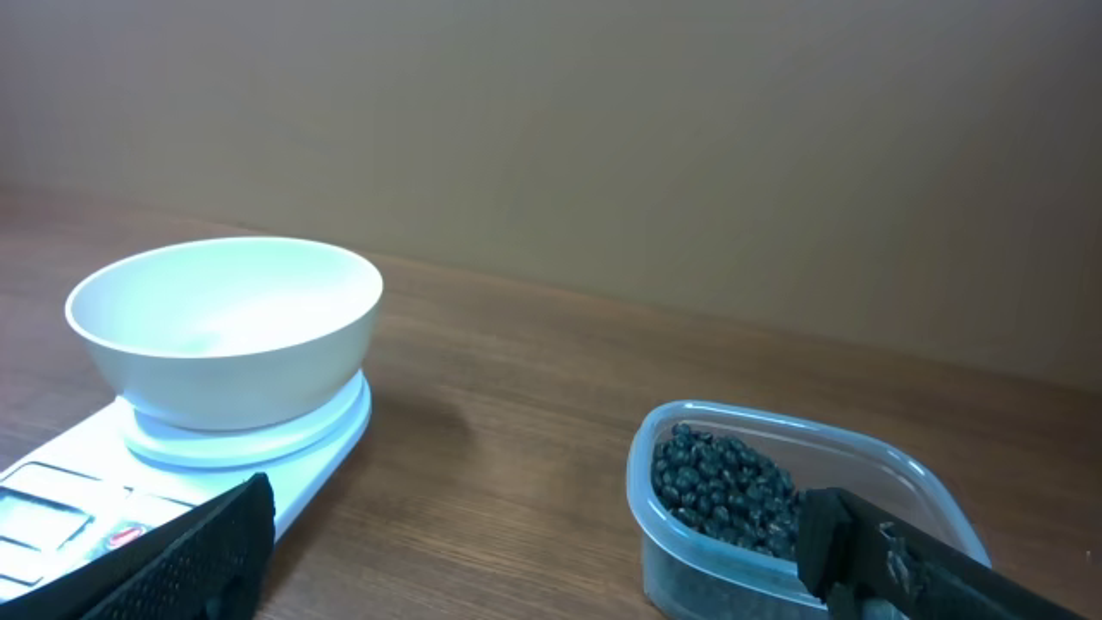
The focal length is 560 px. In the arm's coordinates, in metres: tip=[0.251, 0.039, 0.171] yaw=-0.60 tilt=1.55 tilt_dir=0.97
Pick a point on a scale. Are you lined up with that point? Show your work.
Scale: pixel (128, 471)
Where the gripper would land if lowered vertically: below the picture
Error right in the picture ≈ -0.209 m
Error up in the picture ≈ 0.157 m
Picture right, in the arm's axes = (cos(yaw), sin(yaw)) = (cos(-0.60), sin(-0.60)) = (0.825, -0.565)
Picture up, in the arm's axes = (-sin(yaw), cos(yaw)) = (0.565, 0.825)
Move = error right × picture right + error up × picture up = -0.209 × (0.825, -0.565) + 0.157 × (0.565, 0.825) = (-0.084, 0.248) m
Target = tip + move = (0.251, 0.039) + (-0.084, 0.248) = (0.167, 0.287) m
Distance to move = √((-0.084)² + 0.248²) = 0.262 m
Lined up (within 0.02 m)? 0.262 ≥ 0.02, so no
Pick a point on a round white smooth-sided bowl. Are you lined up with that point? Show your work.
Round white smooth-sided bowl: pixel (224, 324)
Where the gripper would land if lowered vertically: below the picture
Error right in the picture ≈ -0.217 m
Error up in the picture ≈ 0.279 m
Picture right, in the arm's axes = (cos(yaw), sin(yaw)) = (cos(-0.60), sin(-0.60)) = (0.825, -0.565)
Picture up, in the arm's axes = (-sin(yaw), cos(yaw)) = (0.565, 0.825)
Move = error right × picture right + error up × picture up = -0.217 × (0.825, -0.565) + 0.279 × (0.565, 0.825) = (-0.021, 0.353) m
Target = tip + move = (0.251, 0.039) + (-0.021, 0.353) = (0.230, 0.392) m
Distance to move = √((-0.021)² + 0.353²) = 0.354 m
Lined up (within 0.02 m)? 0.354 ≥ 0.02, so no
